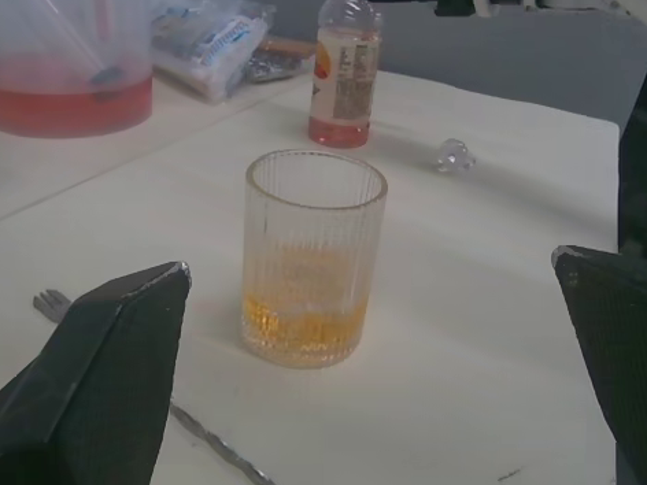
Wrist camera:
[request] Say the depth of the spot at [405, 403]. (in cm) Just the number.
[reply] 26.6
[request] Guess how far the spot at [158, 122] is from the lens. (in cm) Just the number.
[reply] 52.4
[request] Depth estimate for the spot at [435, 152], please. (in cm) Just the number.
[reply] 53.9
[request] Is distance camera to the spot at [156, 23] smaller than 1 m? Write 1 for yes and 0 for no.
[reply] 1
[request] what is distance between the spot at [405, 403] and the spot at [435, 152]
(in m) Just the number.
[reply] 0.328
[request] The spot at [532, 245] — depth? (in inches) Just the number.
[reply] 15.9
